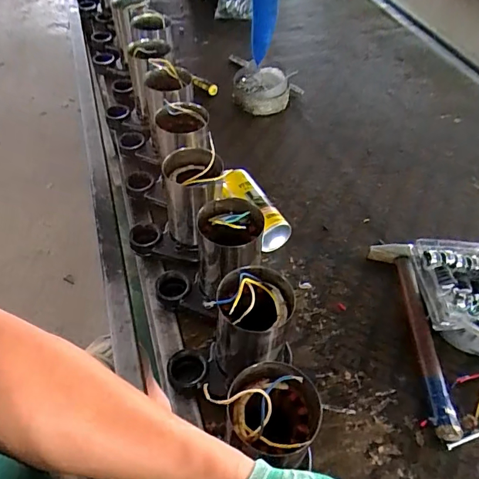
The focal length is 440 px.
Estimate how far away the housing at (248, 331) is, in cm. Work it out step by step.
Edge pixels: (234, 269), (234, 377)
Real size: about 13.9 cm
Size in pixels = 377 - 269 = 108 px
Distance = focal length * real size / size in pixels = 440 * 13.9 / 108 = 56.6 cm
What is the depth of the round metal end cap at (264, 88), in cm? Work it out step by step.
Edge pixels: (232, 91), (289, 91)
Real size: about 14.0 cm
Size in pixels = 289 - 232 = 57 px
Distance = focal length * real size / size in pixels = 440 * 14.0 / 57 = 108.1 cm
